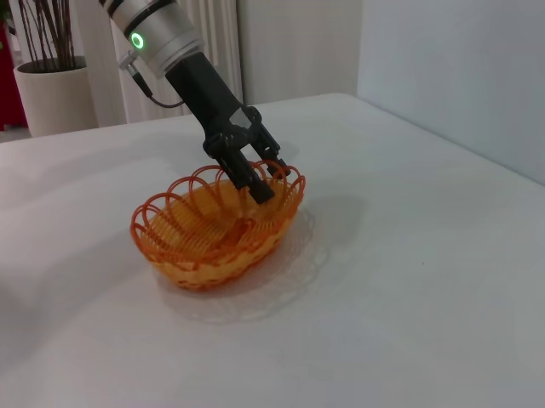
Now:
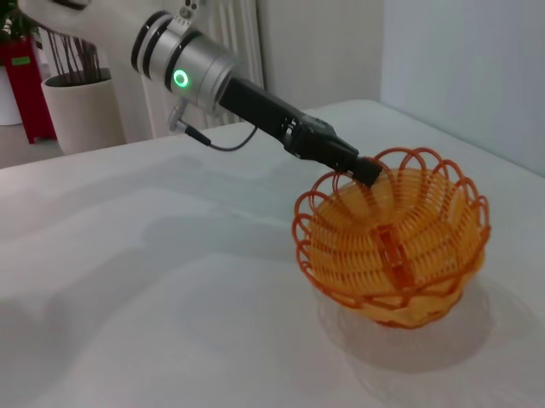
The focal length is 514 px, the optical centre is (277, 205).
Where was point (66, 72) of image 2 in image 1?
[40, 59]
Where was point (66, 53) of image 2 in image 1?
[41, 40]
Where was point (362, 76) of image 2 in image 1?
[338, 71]
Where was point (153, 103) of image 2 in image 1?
[128, 92]
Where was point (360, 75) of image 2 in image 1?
[336, 70]
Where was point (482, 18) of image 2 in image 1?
[453, 14]
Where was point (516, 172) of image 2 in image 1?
[481, 165]
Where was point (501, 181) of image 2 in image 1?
[467, 173]
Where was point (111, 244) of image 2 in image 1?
[81, 224]
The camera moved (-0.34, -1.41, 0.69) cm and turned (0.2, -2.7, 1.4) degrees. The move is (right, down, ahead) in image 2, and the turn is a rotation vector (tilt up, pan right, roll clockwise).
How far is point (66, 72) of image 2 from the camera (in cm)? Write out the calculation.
Match in image 1: (40, 59)
Lens distortion: small
With the camera's turn undone = (40, 59) rotated by (-0.2, 2.7, -1.4) degrees = (66, 69)
Shift in y = 69 - 72 = -3 px, too small to triangulate
Estimated depth ≈ 195.4 cm
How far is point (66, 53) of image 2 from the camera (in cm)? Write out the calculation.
Match in image 1: (41, 40)
Lens distortion: small
With the camera's turn undone = (41, 40) rotated by (-0.2, 2.7, -1.4) degrees = (66, 51)
Shift in y = 51 - 53 = -2 px, too small to triangulate
Estimated depth ≈ 191.9 cm
